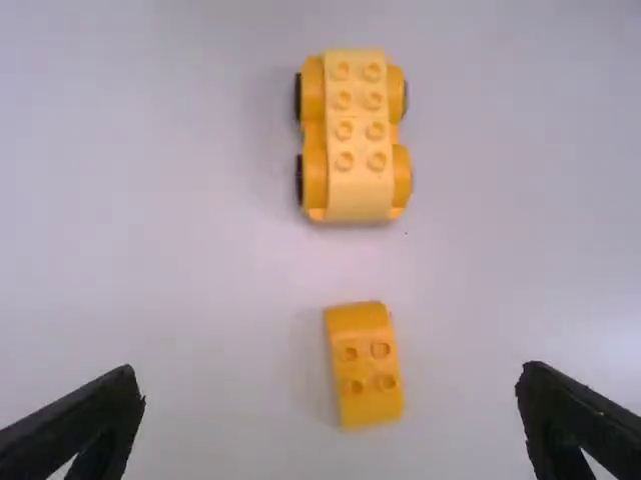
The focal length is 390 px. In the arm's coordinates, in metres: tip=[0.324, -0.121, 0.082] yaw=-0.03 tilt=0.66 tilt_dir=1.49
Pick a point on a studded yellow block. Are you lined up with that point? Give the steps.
Studded yellow block: at (359, 327)
Where the gripper would land if lowered straight down: (323, 351)
Error right in the picture: about 0.018 m
Error up in the picture: about 0.013 m
Picture right, in the arm's axes = (cos(yaw), sin(yaw)) = (cos(-0.03), sin(-0.03)) = (1.000, -0.030)
Picture up, in the arm's axes = (-sin(yaw), cos(yaw)) = (0.030, 1.000)
Move = error right * picture right + error up * picture up = 0.018 * (1.000, -0.030) + 0.013 * (0.030, 1.000) = (0.018, 0.012) m
New position = tip + move = (0.324, -0.121) + (0.018, 0.012) = (0.342, -0.109) m
Distance to move = sqrt(0.018^2 + 0.012^2) = 0.022 m
Lined up (within 0.02 m)? 0.022 >= 0.02, so no
